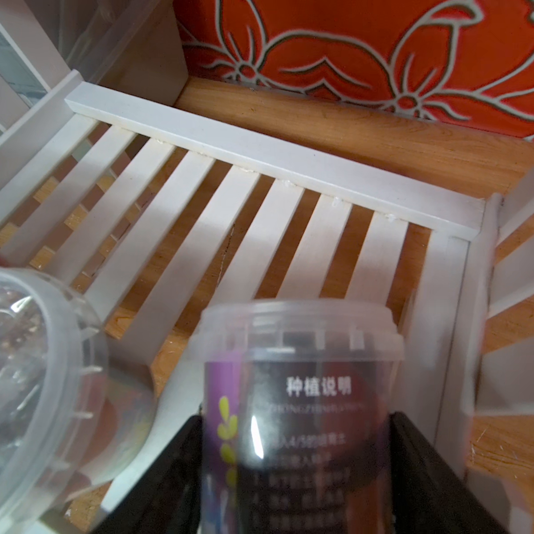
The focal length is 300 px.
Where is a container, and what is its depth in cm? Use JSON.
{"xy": [313, 416], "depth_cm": 6.7}
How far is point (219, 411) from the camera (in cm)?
7.4
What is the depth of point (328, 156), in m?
0.177
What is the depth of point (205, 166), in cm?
18.9
